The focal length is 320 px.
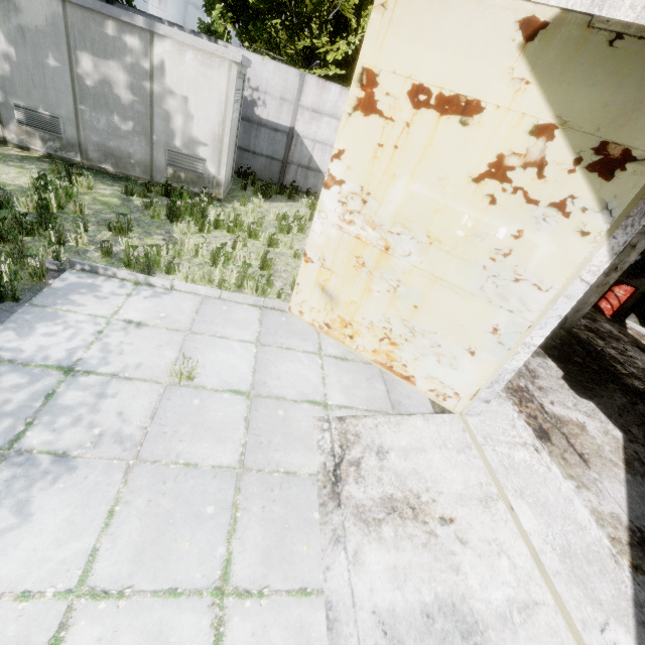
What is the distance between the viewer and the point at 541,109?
2.75m

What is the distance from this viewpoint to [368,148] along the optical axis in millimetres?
3545

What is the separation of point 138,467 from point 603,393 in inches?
294

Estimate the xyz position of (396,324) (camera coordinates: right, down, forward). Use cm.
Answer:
(96, 2, 418)

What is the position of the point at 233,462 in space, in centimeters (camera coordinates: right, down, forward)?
(-92, 143, 331)

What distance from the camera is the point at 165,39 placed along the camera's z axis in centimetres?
722

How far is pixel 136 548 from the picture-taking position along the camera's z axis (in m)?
2.53

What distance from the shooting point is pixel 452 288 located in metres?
3.67

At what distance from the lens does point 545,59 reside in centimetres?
263

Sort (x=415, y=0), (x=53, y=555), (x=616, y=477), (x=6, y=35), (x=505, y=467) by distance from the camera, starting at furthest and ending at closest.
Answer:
1. (x=6, y=35)
2. (x=616, y=477)
3. (x=505, y=467)
4. (x=415, y=0)
5. (x=53, y=555)

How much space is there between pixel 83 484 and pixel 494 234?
14.6 ft

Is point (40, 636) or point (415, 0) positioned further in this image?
point (415, 0)

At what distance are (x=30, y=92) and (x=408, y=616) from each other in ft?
39.1

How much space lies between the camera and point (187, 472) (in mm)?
3102

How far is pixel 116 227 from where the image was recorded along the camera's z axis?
609 cm

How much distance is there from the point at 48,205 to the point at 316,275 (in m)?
5.42

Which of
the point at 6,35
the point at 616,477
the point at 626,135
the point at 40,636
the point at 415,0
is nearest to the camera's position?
the point at 40,636

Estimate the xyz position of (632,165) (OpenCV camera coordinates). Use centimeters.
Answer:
(252, -127, 262)

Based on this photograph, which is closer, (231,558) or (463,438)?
(231,558)

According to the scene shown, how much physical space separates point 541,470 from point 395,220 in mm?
3486

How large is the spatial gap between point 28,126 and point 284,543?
35.8 feet

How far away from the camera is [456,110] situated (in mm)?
3043

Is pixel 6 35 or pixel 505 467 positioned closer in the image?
pixel 505 467
